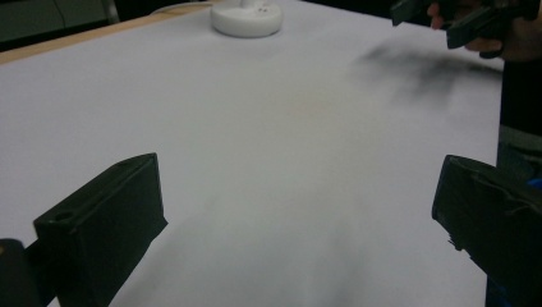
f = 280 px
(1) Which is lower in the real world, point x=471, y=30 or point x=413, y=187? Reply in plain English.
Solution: It's point x=413, y=187.
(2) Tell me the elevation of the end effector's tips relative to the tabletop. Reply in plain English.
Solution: The tips are 7.5 centimetres up.
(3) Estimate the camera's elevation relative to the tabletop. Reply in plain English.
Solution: It's 15.7 centimetres up.
